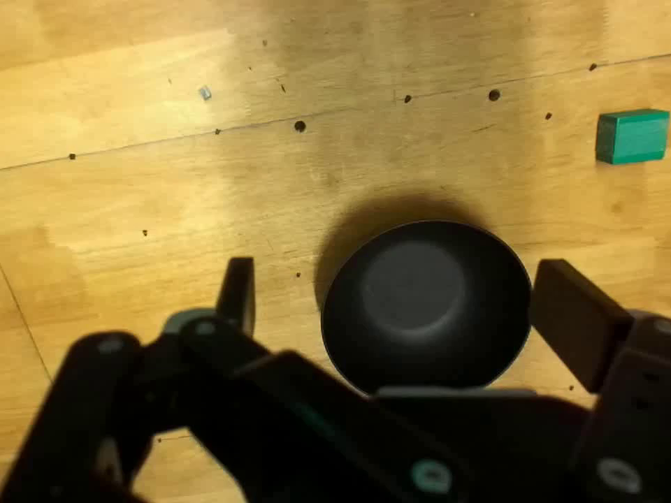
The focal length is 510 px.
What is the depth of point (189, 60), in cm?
41.9
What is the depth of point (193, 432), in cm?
11.6
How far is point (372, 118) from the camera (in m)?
0.427
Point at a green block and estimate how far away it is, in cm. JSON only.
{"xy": [632, 137], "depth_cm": 40.6}
